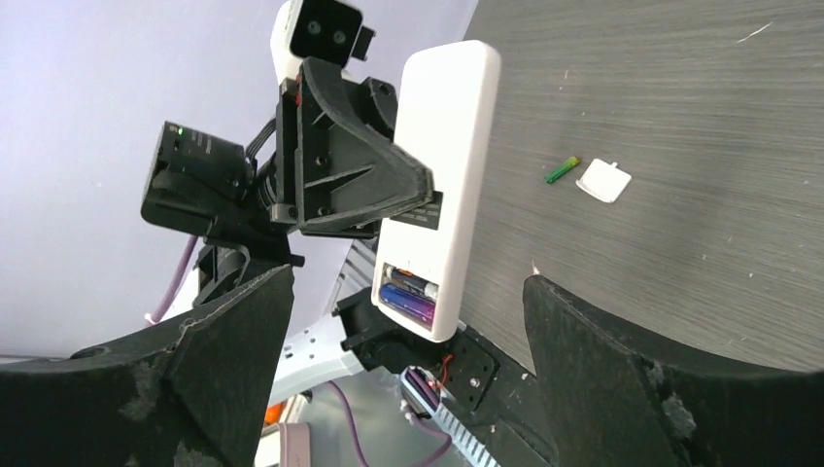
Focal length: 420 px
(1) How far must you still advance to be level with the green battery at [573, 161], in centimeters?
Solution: 27.8 centimeters.
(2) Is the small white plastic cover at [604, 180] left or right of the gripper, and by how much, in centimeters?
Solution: Right by 20.1 centimeters.
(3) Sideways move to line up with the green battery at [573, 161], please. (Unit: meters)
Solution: Right by 0.179 meters.
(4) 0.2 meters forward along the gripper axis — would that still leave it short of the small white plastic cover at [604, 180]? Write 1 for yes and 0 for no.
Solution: 1
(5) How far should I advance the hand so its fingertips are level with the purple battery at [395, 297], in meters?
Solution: 0.025 meters.
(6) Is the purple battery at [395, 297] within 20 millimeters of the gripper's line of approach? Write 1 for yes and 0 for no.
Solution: 0
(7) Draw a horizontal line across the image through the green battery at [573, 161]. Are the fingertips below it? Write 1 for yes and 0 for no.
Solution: 1.
